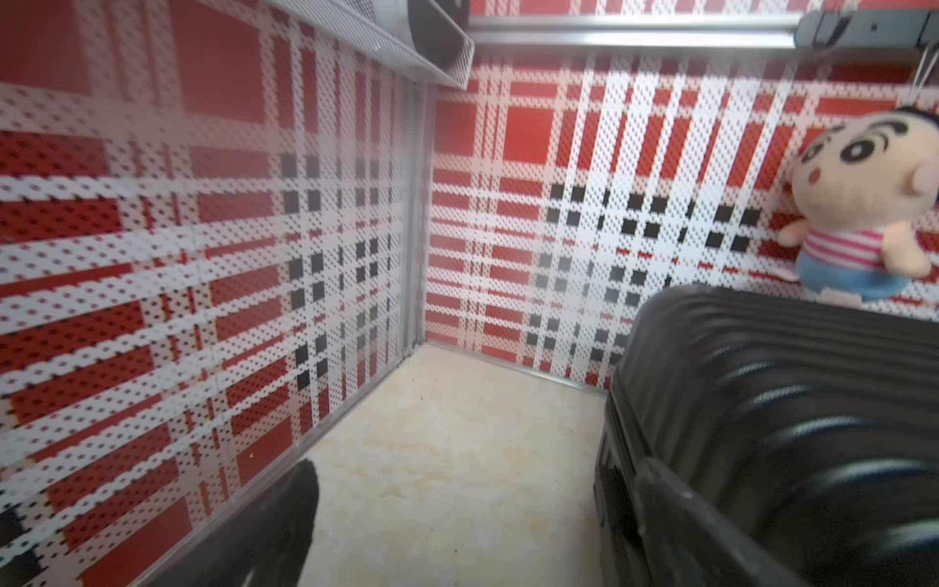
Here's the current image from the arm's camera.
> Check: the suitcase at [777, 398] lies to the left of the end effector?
no
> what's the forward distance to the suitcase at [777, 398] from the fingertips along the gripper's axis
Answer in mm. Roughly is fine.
48 mm
